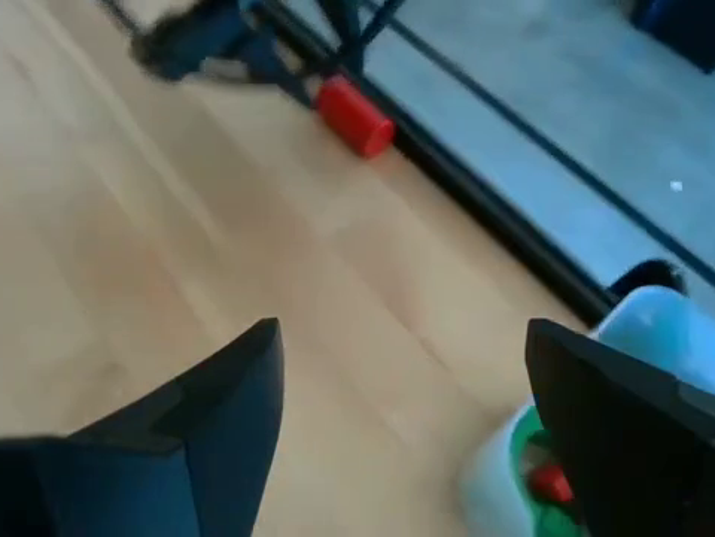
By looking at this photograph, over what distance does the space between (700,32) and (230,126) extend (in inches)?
103.61

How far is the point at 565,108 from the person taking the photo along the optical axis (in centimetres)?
190.2

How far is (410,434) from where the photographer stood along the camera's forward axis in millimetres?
263

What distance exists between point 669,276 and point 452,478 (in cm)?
18.9

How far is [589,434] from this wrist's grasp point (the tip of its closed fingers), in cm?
4.1

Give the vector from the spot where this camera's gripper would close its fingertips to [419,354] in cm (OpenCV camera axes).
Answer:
(2.6, 3.3, 18.0)

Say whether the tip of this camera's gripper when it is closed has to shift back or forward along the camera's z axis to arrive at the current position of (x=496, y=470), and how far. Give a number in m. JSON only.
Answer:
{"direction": "forward", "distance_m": 0.089}

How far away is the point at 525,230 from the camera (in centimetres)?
33.0

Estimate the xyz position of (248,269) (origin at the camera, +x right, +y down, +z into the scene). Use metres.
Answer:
(-0.068, 0.000, 0.300)

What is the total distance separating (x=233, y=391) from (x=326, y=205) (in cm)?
26.9

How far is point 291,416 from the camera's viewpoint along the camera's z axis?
257mm

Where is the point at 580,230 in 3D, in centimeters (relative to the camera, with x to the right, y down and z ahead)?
(72.4, -12.4, 156.9)

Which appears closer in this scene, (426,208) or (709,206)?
(426,208)

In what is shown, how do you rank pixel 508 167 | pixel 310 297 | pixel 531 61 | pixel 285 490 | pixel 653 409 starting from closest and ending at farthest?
1. pixel 653 409
2. pixel 285 490
3. pixel 310 297
4. pixel 508 167
5. pixel 531 61

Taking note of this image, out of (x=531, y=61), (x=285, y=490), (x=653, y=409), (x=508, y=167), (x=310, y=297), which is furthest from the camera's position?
(x=531, y=61)

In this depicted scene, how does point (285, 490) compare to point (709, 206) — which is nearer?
point (285, 490)

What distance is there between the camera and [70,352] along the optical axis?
0.837ft

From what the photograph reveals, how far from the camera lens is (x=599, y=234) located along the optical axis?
5.157ft

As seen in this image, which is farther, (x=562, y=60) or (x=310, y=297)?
(x=562, y=60)

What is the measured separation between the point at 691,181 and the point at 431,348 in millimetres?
1974

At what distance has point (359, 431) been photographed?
10.21 inches

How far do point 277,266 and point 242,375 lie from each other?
0.228 metres

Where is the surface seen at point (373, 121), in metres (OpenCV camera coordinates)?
(0.011, -0.106, 0.349)

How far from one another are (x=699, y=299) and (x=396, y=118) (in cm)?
155.8

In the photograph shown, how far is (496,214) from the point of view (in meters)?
0.335

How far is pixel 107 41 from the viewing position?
1.274ft

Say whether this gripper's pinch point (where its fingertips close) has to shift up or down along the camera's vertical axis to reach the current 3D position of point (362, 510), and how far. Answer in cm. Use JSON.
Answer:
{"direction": "down", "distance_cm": 10.2}
